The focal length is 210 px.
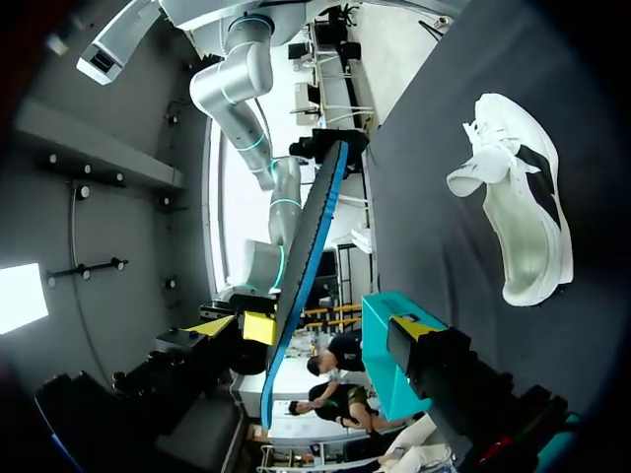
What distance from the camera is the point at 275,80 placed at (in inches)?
123.34

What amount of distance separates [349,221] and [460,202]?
297.5 centimetres

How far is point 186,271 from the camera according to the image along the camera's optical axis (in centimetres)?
290.4

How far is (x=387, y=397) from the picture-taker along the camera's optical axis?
50.1 centimetres

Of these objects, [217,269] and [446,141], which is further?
[217,269]

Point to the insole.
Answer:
[311,237]

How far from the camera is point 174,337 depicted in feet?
0.21

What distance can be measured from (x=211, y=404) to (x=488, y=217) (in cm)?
425.8

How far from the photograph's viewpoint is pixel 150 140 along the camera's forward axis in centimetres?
209.8

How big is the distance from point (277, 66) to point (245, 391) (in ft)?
20.40

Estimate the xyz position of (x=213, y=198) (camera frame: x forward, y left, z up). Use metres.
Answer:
(2.910, 1.550, 0.664)

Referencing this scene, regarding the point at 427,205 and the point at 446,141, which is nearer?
the point at 446,141

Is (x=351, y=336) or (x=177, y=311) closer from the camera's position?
(x=351, y=336)

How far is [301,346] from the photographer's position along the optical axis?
3357mm

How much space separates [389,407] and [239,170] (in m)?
3.58

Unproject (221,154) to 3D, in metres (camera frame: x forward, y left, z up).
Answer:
(3.209, 1.641, 1.551)

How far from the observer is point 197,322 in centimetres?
294.4

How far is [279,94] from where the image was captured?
3.16m
